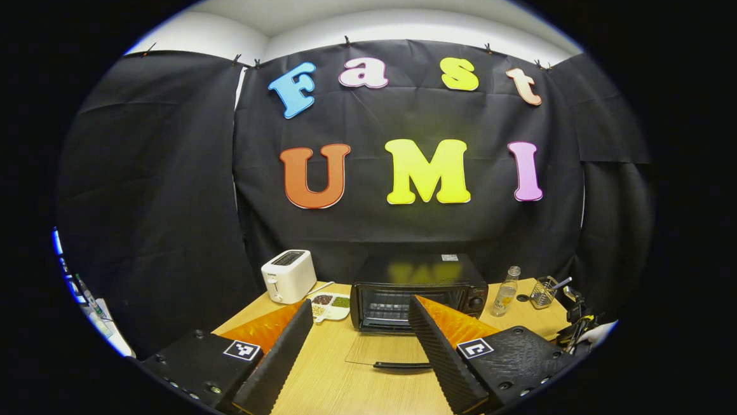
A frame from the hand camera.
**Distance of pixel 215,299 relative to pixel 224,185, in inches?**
About 21 inches

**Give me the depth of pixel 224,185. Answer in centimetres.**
About 69 centimetres

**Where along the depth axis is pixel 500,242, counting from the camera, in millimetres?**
About 700 millimetres

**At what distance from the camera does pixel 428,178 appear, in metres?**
About 0.76 metres

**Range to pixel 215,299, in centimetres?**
About 57 centimetres

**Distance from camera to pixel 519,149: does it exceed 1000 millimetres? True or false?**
False

